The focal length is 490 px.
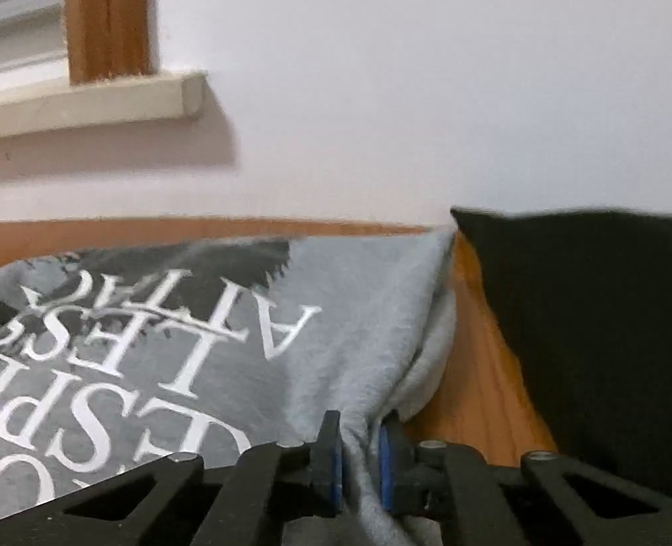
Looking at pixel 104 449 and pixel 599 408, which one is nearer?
pixel 104 449

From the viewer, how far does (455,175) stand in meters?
0.377

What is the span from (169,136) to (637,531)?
39.2 centimetres

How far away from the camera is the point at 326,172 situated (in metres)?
0.385

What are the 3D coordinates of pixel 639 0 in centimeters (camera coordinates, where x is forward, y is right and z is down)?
(29.7, 22.2, -21.0)

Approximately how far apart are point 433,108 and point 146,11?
222 millimetres

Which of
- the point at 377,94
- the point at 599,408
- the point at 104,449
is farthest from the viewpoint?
the point at 377,94

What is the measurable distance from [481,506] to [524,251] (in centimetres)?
24.1

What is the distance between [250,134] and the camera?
0.375 m

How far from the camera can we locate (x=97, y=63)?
327 millimetres

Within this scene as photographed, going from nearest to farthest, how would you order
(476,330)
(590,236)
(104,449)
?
(104,449) → (476,330) → (590,236)

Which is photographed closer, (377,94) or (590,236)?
(590,236)

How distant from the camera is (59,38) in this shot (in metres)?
0.422

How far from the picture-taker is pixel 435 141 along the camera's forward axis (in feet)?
1.205

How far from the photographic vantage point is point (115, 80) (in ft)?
1.081

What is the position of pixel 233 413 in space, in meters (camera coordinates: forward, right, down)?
(0.160, -0.033, 0.045)

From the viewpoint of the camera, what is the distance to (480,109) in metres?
0.353

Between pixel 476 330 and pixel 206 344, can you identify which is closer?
pixel 206 344

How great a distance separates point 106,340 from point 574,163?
34.3 cm

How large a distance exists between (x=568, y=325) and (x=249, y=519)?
7.84 inches

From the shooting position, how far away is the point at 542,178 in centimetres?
37.0

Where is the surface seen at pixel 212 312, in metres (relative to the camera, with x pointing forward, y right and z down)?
(0.212, -0.052, 0.016)

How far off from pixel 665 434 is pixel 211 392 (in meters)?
0.167
